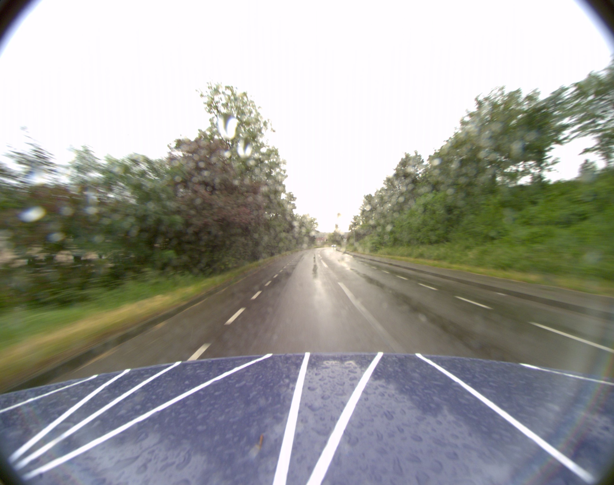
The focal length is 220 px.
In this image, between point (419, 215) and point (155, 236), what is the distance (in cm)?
2047

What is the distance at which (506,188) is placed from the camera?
568 inches

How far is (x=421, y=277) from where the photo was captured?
10072mm

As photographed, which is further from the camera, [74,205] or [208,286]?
[208,286]

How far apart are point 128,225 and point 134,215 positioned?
1.47 ft

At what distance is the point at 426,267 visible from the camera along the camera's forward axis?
12650 mm

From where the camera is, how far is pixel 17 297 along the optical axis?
520 cm

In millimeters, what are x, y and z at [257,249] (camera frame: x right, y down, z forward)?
(-3696, 291, 15733)

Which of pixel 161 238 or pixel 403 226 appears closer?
pixel 161 238

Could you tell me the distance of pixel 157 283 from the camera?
6881mm

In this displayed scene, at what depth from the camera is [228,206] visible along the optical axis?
9.53 meters

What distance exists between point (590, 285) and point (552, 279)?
3.34 ft

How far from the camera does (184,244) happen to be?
8850mm

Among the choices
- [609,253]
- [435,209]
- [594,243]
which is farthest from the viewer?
[435,209]

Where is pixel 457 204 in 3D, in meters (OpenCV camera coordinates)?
(10.69, -2.93, 15.48)

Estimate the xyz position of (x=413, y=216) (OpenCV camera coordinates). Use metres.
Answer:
(10.56, -2.86, 21.73)

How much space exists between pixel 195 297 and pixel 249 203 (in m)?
4.70

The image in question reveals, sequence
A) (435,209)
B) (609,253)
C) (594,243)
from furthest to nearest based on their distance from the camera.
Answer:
(435,209), (594,243), (609,253)

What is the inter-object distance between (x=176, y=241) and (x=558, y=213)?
16784 millimetres

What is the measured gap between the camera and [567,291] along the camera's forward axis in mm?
5942

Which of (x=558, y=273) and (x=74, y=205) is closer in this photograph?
(x=74, y=205)

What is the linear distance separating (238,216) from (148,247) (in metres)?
3.44

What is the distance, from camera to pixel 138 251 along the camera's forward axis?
6.86 m
